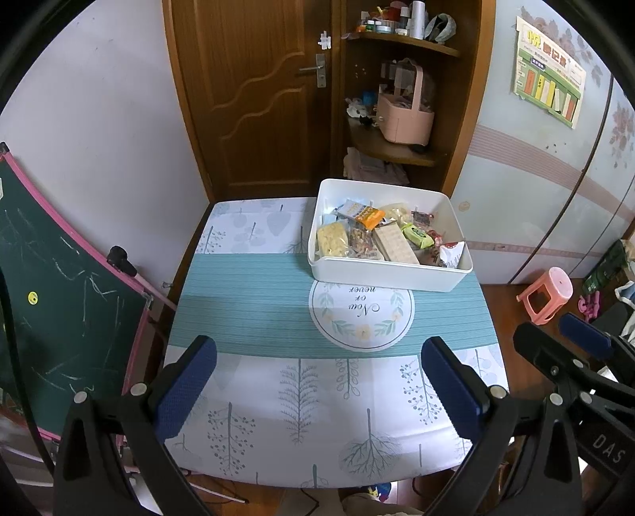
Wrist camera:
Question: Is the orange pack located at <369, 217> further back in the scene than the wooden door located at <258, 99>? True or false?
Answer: false

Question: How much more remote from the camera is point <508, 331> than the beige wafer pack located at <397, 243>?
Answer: 58.4 centimeters.

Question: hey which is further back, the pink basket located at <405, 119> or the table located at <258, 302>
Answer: The pink basket, I'd say.

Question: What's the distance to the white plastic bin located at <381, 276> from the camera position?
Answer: About 43.5 centimeters from the camera.

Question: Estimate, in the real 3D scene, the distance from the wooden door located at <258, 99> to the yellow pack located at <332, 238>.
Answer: They're about 107.1 centimeters apart.

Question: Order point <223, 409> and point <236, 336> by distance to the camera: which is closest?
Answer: That's point <223, 409>.

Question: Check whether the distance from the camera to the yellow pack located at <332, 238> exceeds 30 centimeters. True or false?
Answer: true

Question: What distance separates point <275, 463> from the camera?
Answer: 28.2 centimeters, roughly.

